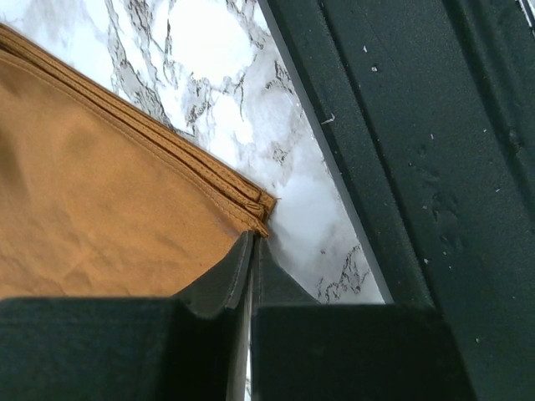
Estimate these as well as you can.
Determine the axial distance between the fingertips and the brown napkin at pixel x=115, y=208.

4.6 cm

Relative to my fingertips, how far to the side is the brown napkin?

8.9 cm left

